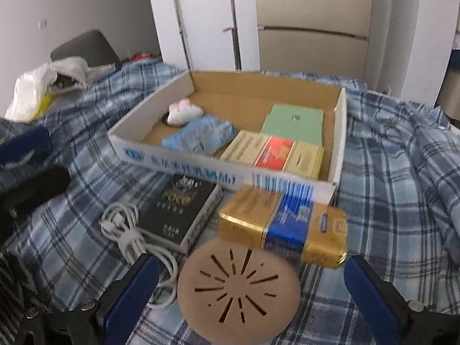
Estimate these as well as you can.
<question>Whats the length of the gold-and-blue pack near [288, 225]
Answer in inches. Round it. Leave out the unit.</question>
<answer>3</answer>
<question>How far away from the viewer does the round beige disc sit, in inches? Round it. Leave out the unit.</question>
<answer>5</answer>
<question>Guess how far the gold-and-blue pack near [288, 225] is from the lens. Answer in inches. Round it. Leave out the unit.</question>
<answer>6</answer>
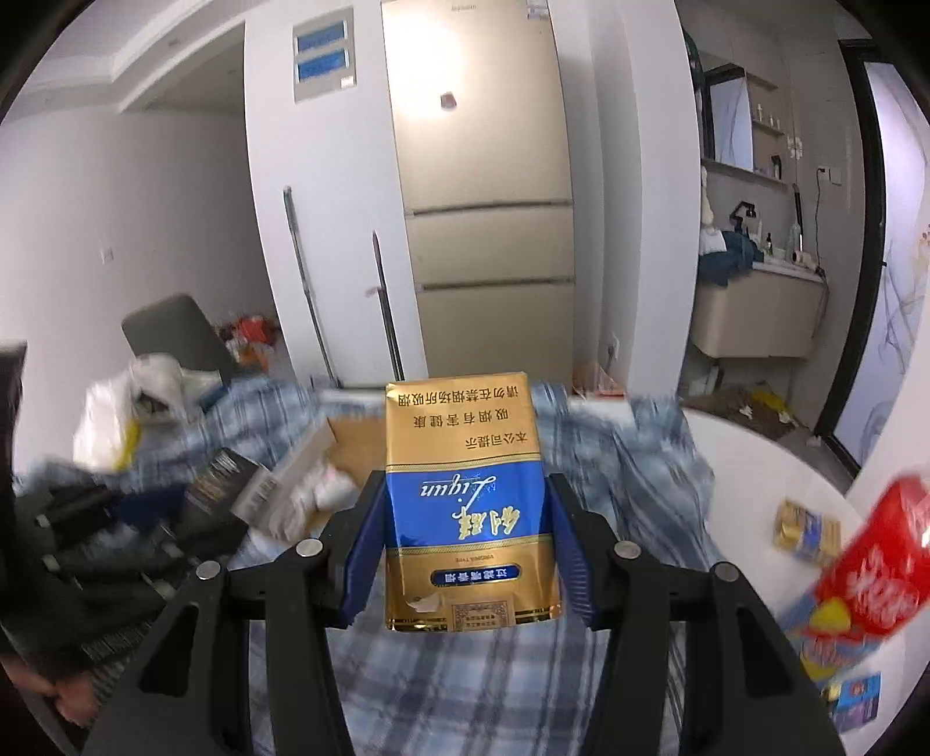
<question>How far away from the viewer does the gold-and-blue pack sit, in inches? Round it. Leave out the unit.</question>
<answer>4</answer>
